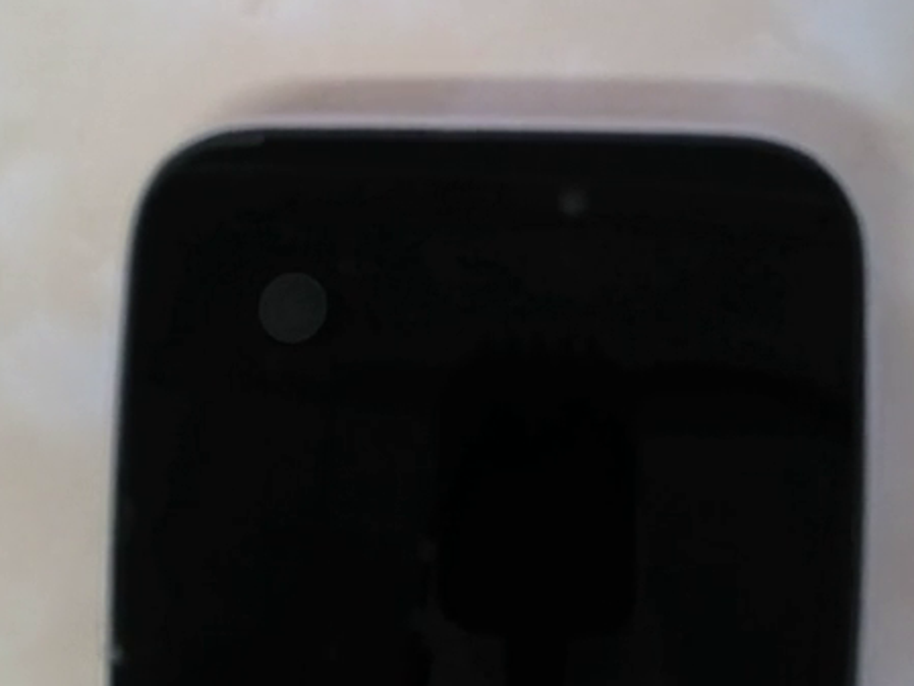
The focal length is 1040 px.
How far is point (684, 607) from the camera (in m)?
0.09
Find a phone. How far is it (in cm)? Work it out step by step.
Location: (489, 530)
Endpoints: (116, 476), (861, 484)
Size in the image = √((861 − 116)² + (484 − 476)²) = 745 px
Actual size ≈ 6.6 cm
Depth = focal length × actual size ÷ size in the image = 1040 × 6.6 ÷ 745 = 9.2 cm
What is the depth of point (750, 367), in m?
0.09
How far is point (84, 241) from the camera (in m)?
0.11
